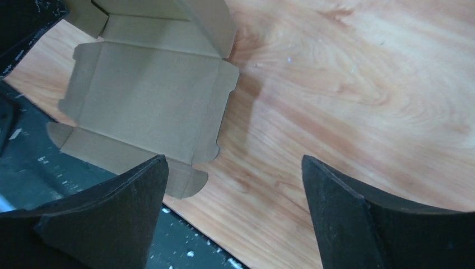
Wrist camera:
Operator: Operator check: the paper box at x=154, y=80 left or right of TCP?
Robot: Left.
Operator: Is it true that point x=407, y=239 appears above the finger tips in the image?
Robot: No.
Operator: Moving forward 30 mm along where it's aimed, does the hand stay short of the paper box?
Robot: Yes.
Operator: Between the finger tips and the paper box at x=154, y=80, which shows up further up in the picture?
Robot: The paper box at x=154, y=80.
